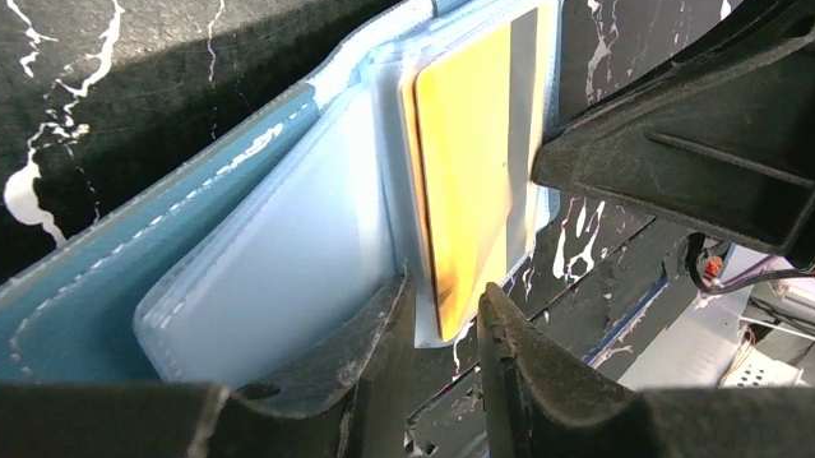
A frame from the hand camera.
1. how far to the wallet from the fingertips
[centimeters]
4.1 cm
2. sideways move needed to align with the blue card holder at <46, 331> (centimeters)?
left: 5.9 cm
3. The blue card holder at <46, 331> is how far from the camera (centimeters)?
8.2 cm
